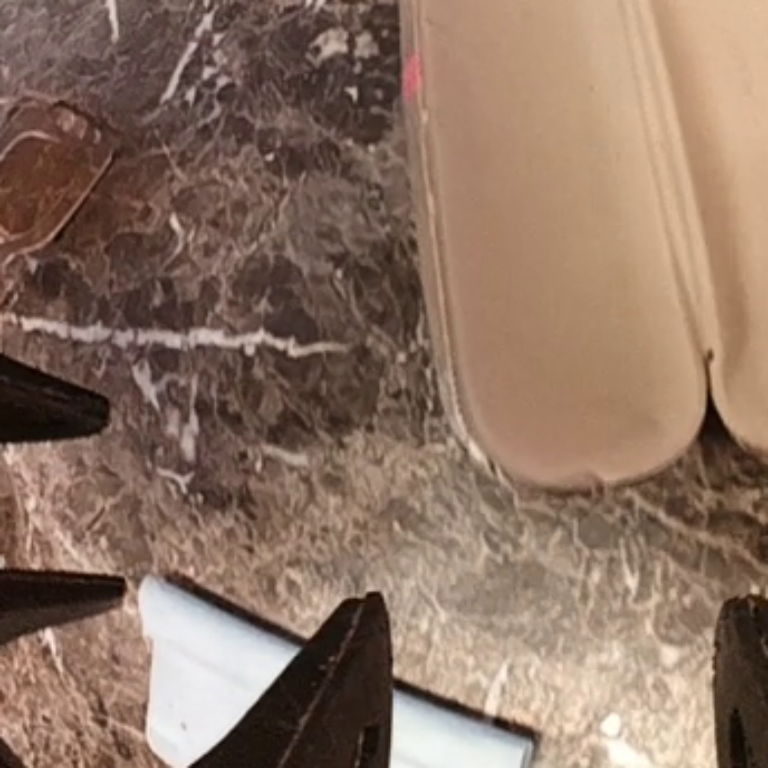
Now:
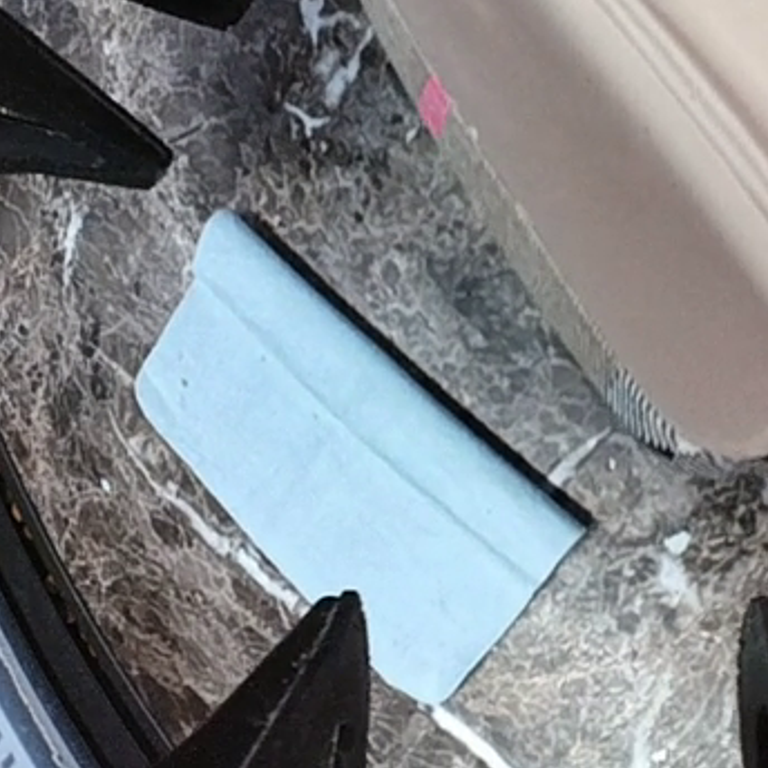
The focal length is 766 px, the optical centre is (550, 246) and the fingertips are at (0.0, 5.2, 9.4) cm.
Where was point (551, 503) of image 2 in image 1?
[494, 731]
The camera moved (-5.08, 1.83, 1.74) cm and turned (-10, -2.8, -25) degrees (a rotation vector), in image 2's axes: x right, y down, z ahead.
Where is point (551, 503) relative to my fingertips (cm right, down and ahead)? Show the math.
Match in image 1: (494, 731)
Lens distortion: too large to triangulate
Depth ≈ 17.3 cm
Right of the camera ≈ 0.0 cm
Down from the camera ≈ 6.0 cm
Offset = (right, down, depth) - fingertips = (0.0, 6.0, 17.3) - (0.0, 5.2, 9.4) = (0.0, 0.8, 7.9) cm
Between the fingers? no
